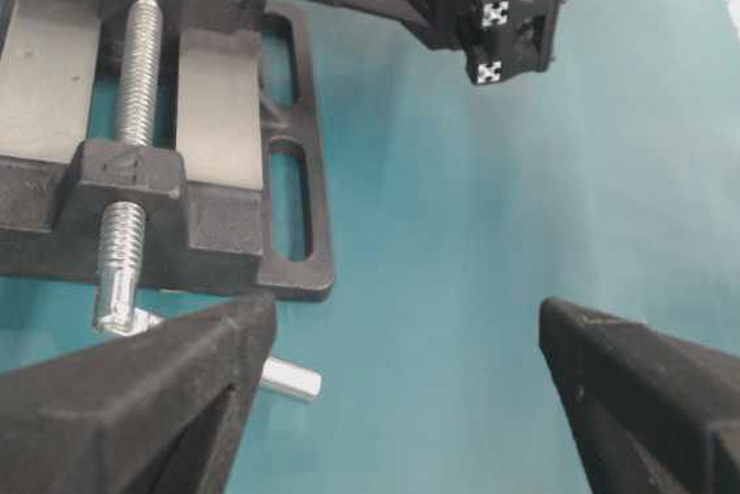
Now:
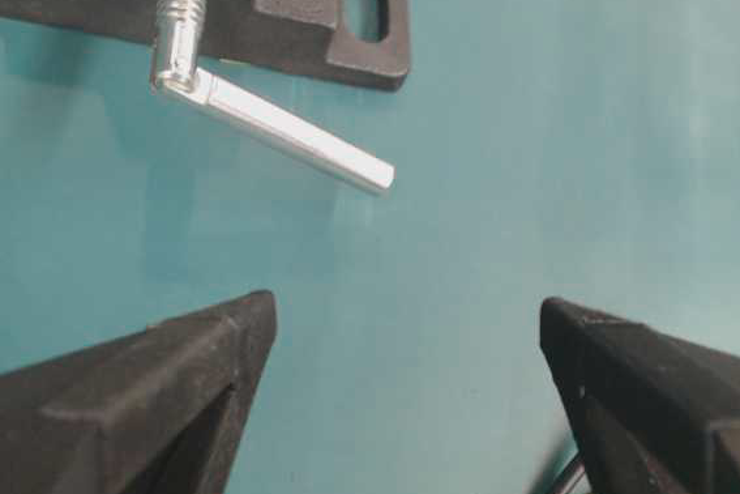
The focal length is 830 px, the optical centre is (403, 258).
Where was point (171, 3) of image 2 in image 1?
[111, 254]
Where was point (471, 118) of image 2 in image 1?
[395, 320]
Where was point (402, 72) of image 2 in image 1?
[327, 285]
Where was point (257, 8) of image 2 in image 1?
[191, 245]
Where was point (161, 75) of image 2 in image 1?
[102, 320]
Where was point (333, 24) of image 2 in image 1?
[260, 251]
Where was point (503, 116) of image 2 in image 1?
[424, 315]
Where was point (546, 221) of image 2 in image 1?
[471, 410]
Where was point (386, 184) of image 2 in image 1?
[315, 392]
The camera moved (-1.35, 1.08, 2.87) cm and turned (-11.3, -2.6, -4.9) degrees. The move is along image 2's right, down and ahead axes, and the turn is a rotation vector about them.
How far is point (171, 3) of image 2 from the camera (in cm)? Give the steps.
Same point in image 1: (111, 254)
Lens distortion: small
With the camera's turn undone = (111, 254) rotated by (11.3, 2.6, 4.9) degrees = (155, 66)
Disparity in y = 66 − 3 = 63 px
Pixels from centre = 66 − 258 = -192 px
Depth = (focal length × move down − pixels from centre × move ahead) / disparity = (830 × 1.08 − (-192) × 2.87) / 63 = (896.4 − (-551.04)) / 63 = 1447.44 / 63 = 23.0 cm
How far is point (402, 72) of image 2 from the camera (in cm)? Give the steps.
Same point in image 1: (327, 285)
Lens distortion: small
With the camera's turn undone = (327, 285) rotated by (11.3, 2.6, 4.9) degrees = (369, 115)
Disparity in y = 115 − 72 = 43 px
Pixels from centre = 115 − 258 = -143 px
Depth = (focal length × move down − pixels from centre × move ahead) / disparity = (830 × 1.08 − (-143) × 2.87) / 43 = (896.4 − (-410.41)) / 43 = 1306.81 / 43 = 30.4 cm
